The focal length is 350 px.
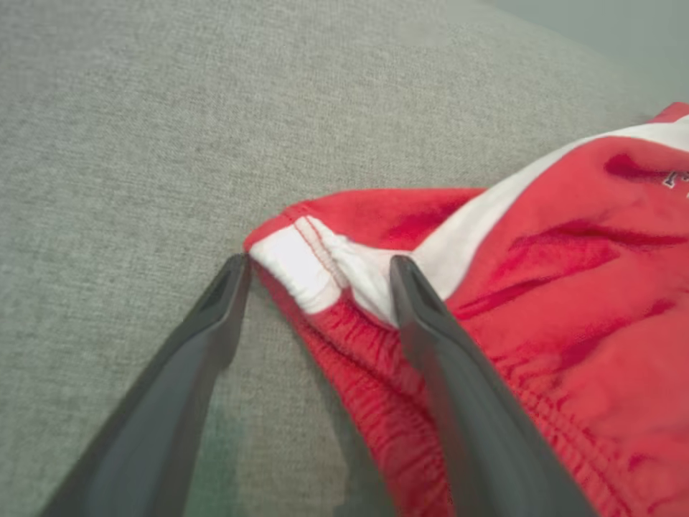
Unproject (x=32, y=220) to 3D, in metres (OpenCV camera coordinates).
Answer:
(-0.087, -0.011, 0.087)

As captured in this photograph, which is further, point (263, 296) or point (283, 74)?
point (283, 74)

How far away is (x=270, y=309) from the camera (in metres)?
0.103

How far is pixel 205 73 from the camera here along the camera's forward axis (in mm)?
125

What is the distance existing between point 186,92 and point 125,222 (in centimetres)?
5.5

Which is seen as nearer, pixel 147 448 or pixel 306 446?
pixel 147 448

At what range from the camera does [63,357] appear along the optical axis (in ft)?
0.261

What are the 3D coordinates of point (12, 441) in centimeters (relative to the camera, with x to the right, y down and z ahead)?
(-7.6, 4.3, 7.1)

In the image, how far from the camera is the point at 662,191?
164mm

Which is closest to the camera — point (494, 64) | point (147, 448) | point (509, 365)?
point (147, 448)

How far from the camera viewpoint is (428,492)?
8.9 centimetres

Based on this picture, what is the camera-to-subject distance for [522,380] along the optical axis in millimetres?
118

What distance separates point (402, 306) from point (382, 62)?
12.3 cm

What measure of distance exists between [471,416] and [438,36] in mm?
190

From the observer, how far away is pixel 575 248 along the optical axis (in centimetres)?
14.6

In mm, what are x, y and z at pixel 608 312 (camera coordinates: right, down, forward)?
(96, 20, 136)

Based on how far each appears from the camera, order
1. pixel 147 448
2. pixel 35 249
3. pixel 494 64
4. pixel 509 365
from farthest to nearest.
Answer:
pixel 494 64
pixel 509 365
pixel 35 249
pixel 147 448

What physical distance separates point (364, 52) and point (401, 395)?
14.6 cm

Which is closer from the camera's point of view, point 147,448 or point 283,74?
point 147,448

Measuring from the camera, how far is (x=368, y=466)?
0.317ft

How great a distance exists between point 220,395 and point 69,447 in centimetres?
3.6

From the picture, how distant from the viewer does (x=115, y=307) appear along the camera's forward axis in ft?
0.287

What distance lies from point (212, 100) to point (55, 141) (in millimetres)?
53
